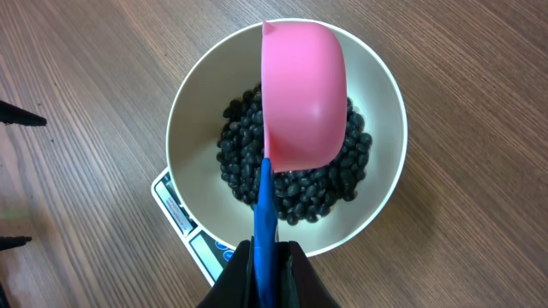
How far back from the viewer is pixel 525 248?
0.229 m

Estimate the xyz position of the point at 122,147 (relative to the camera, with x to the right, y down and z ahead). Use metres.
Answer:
(-0.185, -0.007, 0.343)

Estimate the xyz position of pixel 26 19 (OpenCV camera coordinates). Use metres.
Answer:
(-0.375, -0.206, 0.423)

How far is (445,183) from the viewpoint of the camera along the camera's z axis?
25.0 cm

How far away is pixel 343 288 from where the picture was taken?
0.259 m

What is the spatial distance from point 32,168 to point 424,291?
1.614 feet

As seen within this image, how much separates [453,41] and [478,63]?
0.031 metres

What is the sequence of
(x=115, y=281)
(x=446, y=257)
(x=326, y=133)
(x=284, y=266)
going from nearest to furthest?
(x=284, y=266), (x=326, y=133), (x=446, y=257), (x=115, y=281)

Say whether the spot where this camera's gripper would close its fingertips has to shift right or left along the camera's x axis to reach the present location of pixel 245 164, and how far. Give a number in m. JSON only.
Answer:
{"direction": "left", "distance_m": 0.022}

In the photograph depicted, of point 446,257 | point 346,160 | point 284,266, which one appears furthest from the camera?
point 446,257

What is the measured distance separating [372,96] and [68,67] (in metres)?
0.412

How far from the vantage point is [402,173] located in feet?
0.853

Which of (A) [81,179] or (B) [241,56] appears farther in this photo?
(A) [81,179]

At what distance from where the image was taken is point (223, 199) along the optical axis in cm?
23.6

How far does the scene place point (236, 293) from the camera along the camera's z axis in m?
0.061

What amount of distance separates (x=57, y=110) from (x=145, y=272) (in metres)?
0.257

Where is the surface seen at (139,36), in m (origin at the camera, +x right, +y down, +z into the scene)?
(-0.173, -0.154, 0.362)

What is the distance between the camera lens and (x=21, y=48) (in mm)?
417

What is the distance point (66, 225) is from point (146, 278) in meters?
0.136

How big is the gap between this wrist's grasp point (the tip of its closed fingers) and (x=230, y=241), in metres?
0.101

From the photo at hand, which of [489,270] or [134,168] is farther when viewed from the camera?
[134,168]

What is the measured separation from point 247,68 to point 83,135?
0.264 m

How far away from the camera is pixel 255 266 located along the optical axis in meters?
0.073

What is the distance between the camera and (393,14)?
0.284m

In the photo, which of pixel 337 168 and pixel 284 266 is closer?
pixel 284 266

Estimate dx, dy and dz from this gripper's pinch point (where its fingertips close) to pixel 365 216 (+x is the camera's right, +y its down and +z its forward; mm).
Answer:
(59, 5, 79)

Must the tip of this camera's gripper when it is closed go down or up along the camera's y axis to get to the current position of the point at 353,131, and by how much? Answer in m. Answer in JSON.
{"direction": "up", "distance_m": 0.052}
